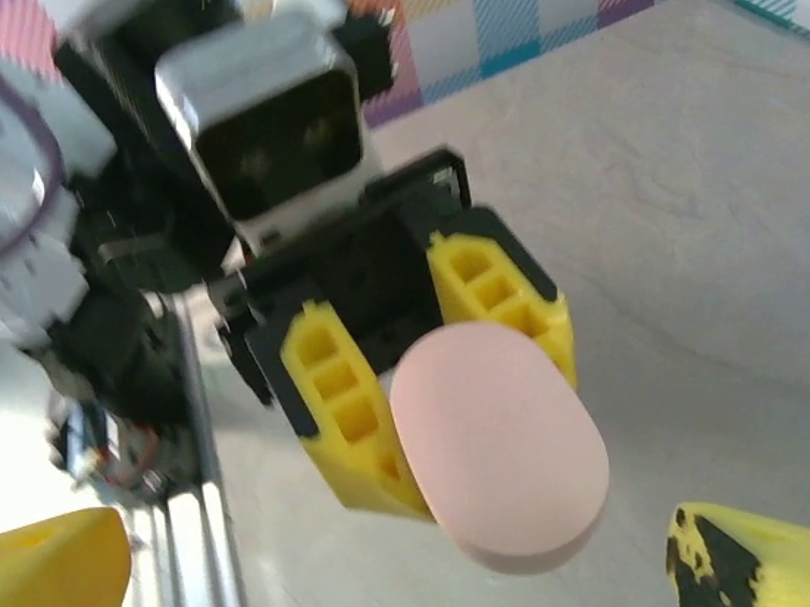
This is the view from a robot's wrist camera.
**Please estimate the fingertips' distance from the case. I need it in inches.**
1.6 inches.

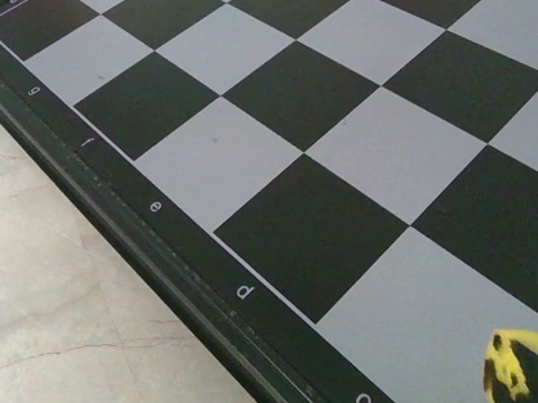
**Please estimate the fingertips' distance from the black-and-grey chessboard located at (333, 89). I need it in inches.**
4.4 inches.

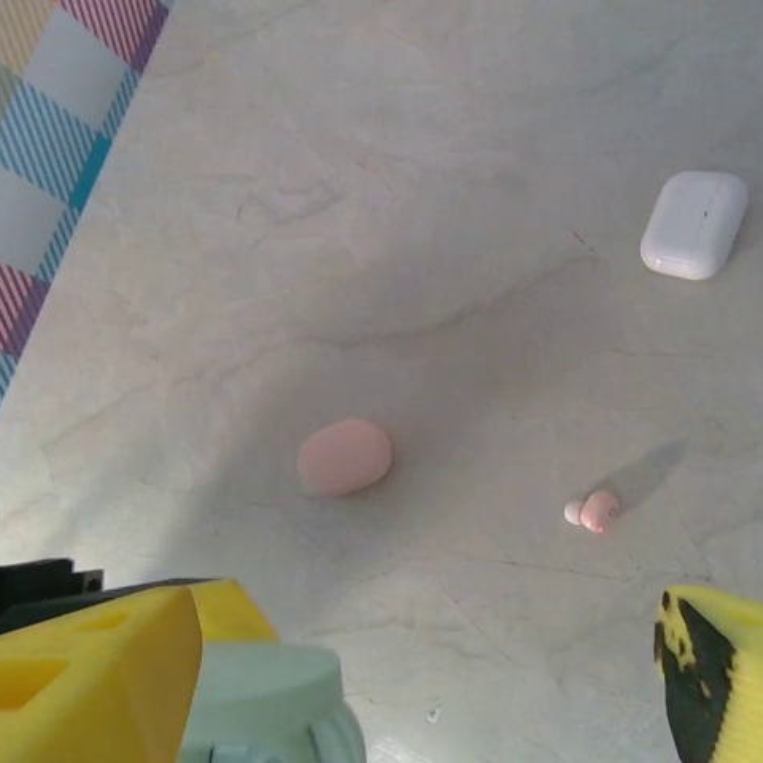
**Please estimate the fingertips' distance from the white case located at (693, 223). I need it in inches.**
11.7 inches.

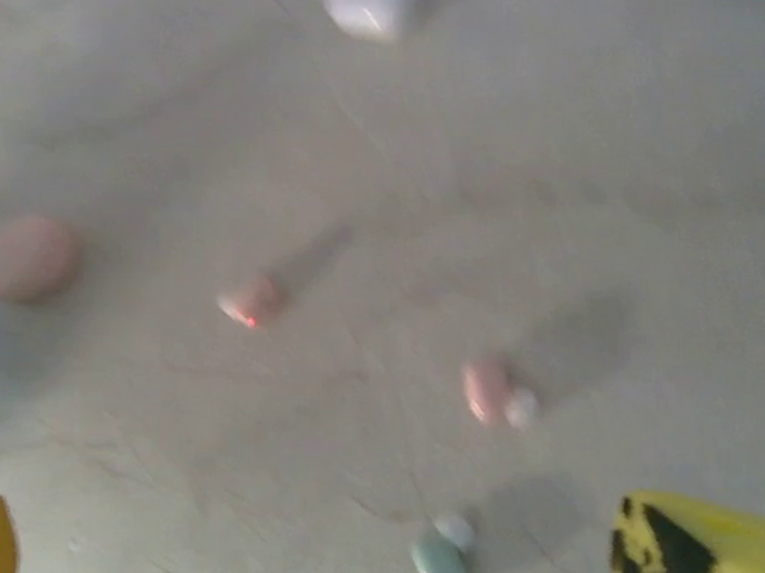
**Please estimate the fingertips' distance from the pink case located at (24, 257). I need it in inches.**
11.8 inches.

